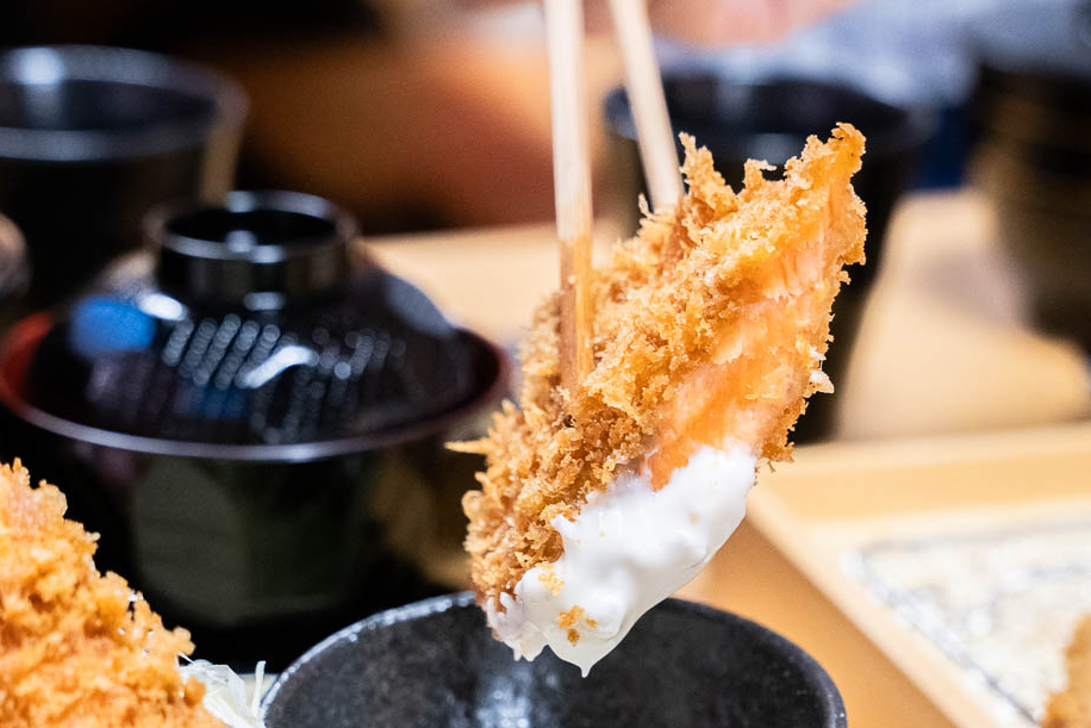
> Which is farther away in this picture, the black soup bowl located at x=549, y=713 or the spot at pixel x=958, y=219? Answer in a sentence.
Between the black soup bowl located at x=549, y=713 and the spot at pixel x=958, y=219, the greater distance from the camera belongs to the spot at pixel x=958, y=219.
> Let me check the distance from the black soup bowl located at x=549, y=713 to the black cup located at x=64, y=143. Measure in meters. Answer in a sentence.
The vector from the black soup bowl located at x=549, y=713 to the black cup located at x=64, y=143 has a length of 0.28 meters.
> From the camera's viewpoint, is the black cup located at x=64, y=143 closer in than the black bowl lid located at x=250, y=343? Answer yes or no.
No.
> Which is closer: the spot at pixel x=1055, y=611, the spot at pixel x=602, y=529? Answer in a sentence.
The spot at pixel x=1055, y=611 and the spot at pixel x=602, y=529 differ in depth, and the closer of them is the spot at pixel x=602, y=529.
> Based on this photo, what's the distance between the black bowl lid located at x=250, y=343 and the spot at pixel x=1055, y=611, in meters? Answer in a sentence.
Going straight from the black bowl lid located at x=250, y=343 to the spot at pixel x=1055, y=611 covers 0.18 meters.
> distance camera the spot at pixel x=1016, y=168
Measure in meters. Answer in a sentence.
The range from the camera to the spot at pixel x=1016, y=168 is 0.59 meters.
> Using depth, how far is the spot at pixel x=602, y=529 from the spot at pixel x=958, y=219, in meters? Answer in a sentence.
Taking depth into account, the spot at pixel x=602, y=529 and the spot at pixel x=958, y=219 are 0.42 meters apart.
